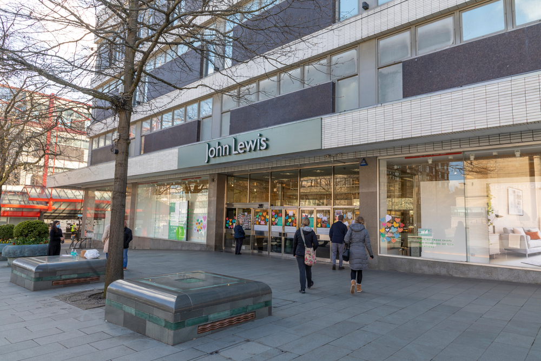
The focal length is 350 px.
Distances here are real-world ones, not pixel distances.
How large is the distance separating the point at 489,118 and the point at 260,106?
8055 mm

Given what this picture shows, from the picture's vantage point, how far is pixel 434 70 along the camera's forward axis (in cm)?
961

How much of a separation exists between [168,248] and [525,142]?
1681cm

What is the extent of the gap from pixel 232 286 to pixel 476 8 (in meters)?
9.39

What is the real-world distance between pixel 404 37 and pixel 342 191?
5.43m

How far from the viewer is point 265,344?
4.48 metres

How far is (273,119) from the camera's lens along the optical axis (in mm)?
13227

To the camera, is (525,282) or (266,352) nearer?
(266,352)

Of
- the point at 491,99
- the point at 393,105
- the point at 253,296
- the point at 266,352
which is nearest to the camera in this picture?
the point at 266,352

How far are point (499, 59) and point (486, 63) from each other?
11.3 inches

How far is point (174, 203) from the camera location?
1964cm

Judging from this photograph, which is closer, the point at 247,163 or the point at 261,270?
the point at 261,270

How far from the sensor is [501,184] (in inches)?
364

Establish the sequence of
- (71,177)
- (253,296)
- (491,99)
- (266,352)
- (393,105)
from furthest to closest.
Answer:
(71,177) > (393,105) > (491,99) > (253,296) > (266,352)

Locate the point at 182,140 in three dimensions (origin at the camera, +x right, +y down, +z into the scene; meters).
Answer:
(-4.42, -1.99, 17.48)

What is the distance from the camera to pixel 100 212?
2723cm

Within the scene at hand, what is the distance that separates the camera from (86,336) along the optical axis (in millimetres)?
4844

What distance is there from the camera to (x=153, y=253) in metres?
16.7

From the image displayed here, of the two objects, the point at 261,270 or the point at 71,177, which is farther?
the point at 71,177

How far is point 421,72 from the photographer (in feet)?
32.4

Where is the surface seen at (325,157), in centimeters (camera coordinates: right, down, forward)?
(198, -84, 1253)

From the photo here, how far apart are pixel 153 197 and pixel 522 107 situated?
1873cm

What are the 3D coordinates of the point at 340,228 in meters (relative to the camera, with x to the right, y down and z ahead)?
(2.12, 1.46, 10.54)
